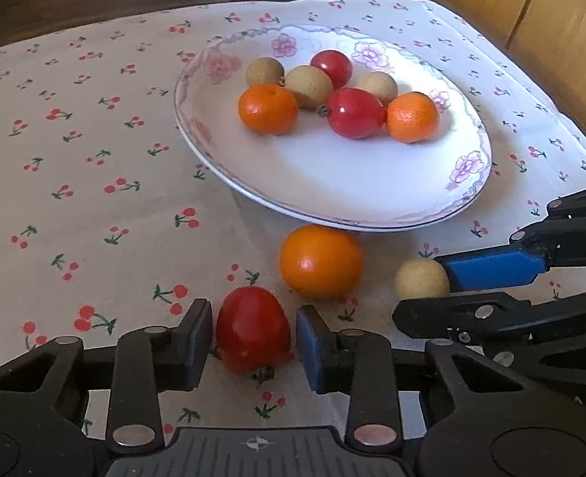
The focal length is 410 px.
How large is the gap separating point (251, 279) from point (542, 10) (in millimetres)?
796

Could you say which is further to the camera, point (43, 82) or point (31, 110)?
point (43, 82)

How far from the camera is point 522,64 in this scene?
27.31 inches

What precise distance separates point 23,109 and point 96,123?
63mm

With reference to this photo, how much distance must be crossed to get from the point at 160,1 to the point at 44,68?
139 mm

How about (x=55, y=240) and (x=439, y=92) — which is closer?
(x=55, y=240)

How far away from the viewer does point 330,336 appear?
4.66 inches

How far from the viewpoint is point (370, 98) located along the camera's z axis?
0.225m

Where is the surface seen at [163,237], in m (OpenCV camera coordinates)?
(-0.061, 0.000, 0.187)

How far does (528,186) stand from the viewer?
25.2 cm

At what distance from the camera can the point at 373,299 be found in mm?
187

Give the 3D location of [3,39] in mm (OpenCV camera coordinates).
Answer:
(-262, -182, 273)

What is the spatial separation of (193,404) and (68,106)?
0.678 ft

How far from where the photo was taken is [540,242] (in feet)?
0.497

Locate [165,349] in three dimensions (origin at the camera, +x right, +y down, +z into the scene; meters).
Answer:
(-0.035, 0.031, 0.108)

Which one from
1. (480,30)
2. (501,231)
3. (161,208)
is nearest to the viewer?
(161,208)

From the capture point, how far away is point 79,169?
202 mm

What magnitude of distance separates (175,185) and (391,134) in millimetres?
127

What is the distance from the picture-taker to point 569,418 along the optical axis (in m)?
0.057

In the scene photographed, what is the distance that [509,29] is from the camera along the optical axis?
68.7 centimetres

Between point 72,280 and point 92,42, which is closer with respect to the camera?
point 72,280

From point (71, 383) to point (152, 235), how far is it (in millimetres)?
117

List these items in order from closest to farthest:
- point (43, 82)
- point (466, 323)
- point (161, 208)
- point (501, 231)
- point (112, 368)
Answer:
point (112, 368), point (466, 323), point (161, 208), point (501, 231), point (43, 82)
